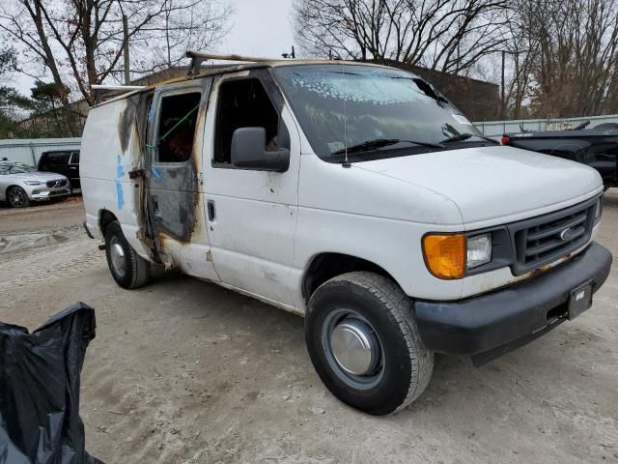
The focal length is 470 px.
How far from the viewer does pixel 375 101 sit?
10.7 ft

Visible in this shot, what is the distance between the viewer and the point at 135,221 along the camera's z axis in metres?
4.57

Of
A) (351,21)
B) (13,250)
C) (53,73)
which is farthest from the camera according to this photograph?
(351,21)

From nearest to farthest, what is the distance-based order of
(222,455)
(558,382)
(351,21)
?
(222,455), (558,382), (351,21)

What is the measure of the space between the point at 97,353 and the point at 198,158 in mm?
1776

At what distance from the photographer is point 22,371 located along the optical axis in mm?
1894

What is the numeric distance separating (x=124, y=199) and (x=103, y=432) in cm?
250

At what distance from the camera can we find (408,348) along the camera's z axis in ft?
8.05

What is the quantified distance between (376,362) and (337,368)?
12.3 inches

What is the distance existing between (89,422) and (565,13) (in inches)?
1300

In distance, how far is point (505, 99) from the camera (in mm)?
36219

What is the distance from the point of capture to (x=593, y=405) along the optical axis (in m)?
2.78

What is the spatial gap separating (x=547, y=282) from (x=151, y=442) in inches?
93.6

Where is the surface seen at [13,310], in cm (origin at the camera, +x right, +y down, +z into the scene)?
(-308, 82, 493)

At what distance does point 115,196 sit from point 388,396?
3.55 meters

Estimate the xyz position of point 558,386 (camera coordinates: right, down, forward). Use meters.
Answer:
(1.58, 0.97, 2.99)

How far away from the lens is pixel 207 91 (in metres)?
3.58

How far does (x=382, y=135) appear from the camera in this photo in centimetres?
299

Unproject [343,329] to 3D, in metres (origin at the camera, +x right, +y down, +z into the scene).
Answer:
(0.20, 0.56, 2.74)

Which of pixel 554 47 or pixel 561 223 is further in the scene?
pixel 554 47

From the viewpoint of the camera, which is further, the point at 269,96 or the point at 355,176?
the point at 269,96

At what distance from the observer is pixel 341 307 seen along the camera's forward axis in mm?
2717
